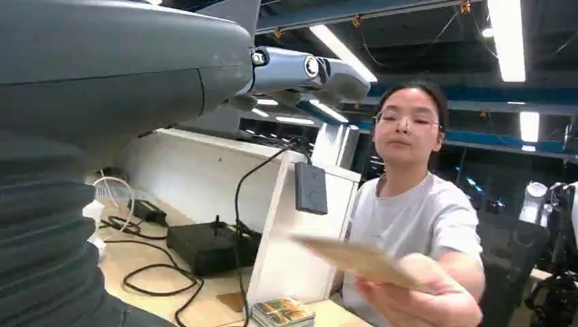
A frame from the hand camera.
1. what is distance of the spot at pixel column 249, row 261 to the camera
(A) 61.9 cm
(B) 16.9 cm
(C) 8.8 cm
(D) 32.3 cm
A
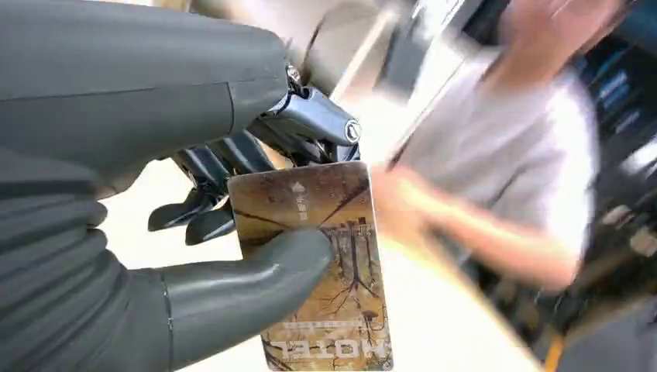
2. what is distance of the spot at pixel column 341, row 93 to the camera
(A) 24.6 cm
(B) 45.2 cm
B
